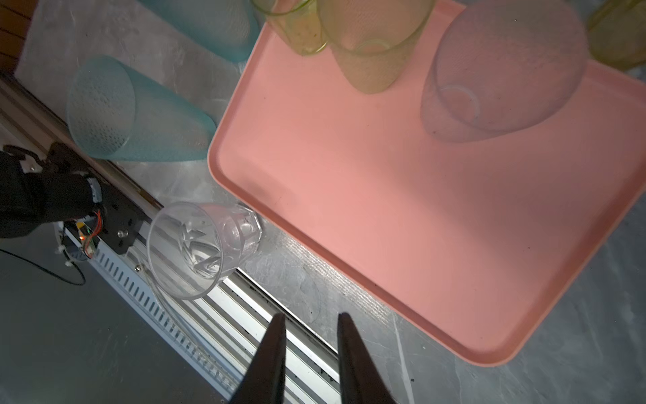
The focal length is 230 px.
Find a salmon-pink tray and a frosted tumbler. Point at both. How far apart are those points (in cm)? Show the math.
Salmon-pink tray: at (465, 230), depth: about 22.7 cm
Frosted tumbler: at (131, 121), depth: about 18.4 cm
Gap in the image plane: about 31.4 cm
Depth gap = 22.7 - 18.4 = 4.3 cm
Total distance = sqrt(gap in the image plane^2 + depth gap^2) = sqrt(31.4^2 + 4.3^2) = 31.7 cm
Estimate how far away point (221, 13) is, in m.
0.21
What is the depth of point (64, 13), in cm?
34.8
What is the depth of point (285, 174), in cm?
27.0
